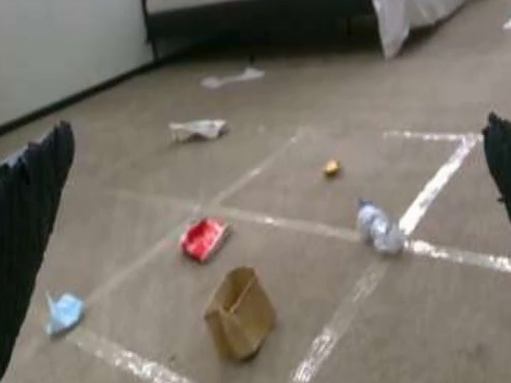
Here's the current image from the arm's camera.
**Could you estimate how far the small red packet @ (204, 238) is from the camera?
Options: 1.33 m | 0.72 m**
1.33 m

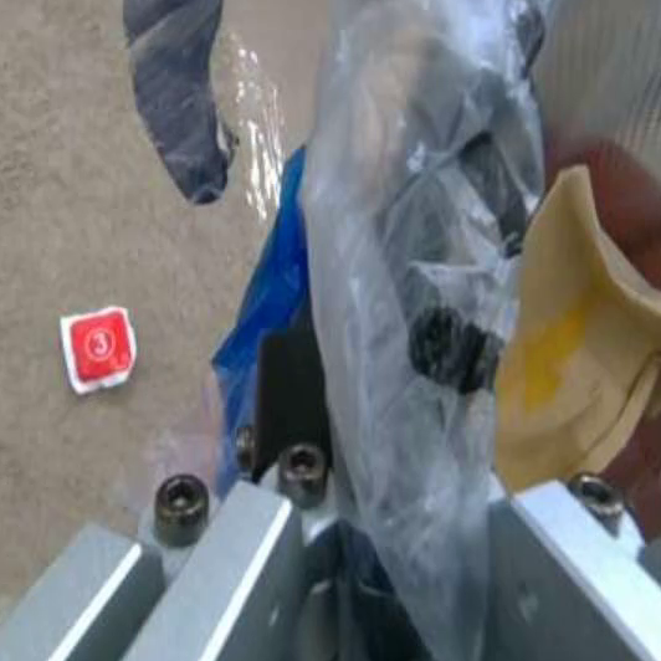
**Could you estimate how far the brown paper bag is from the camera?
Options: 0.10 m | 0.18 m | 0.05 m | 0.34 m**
0.18 m

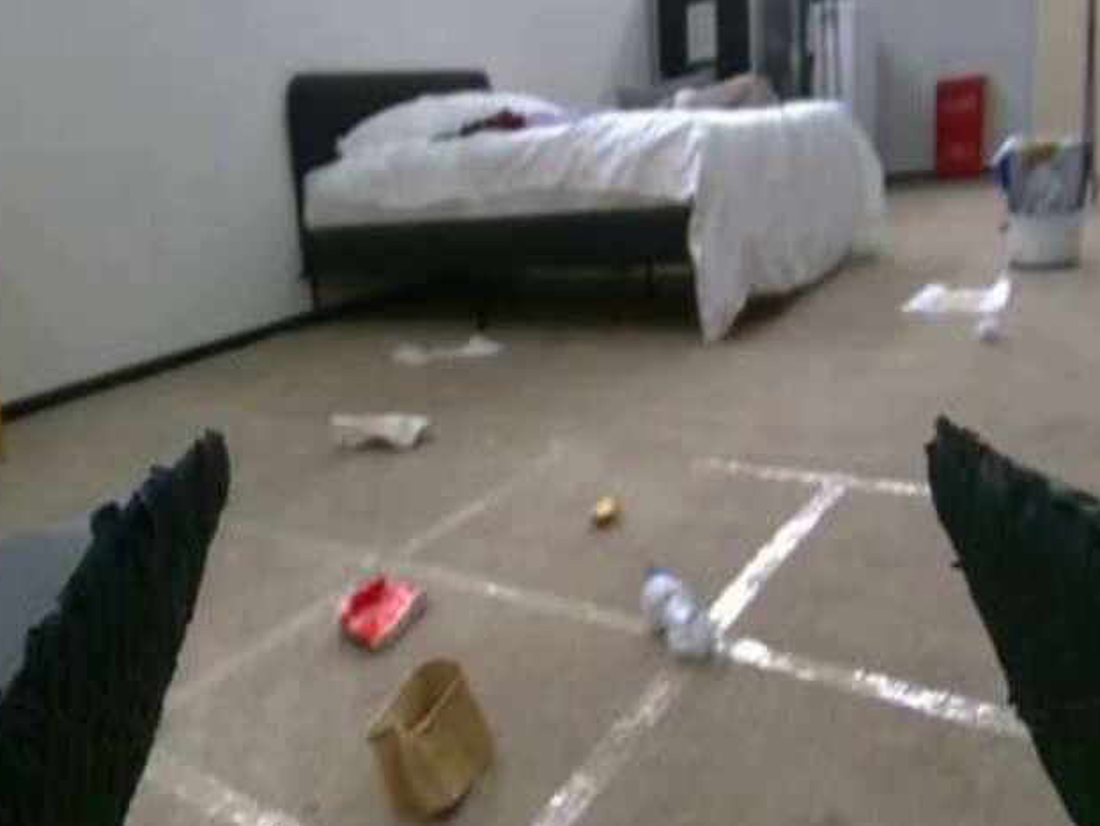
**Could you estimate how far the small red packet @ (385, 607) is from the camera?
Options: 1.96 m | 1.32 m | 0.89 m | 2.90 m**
1.32 m

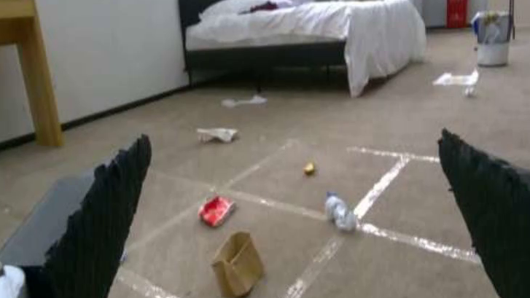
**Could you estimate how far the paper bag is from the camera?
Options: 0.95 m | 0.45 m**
0.95 m

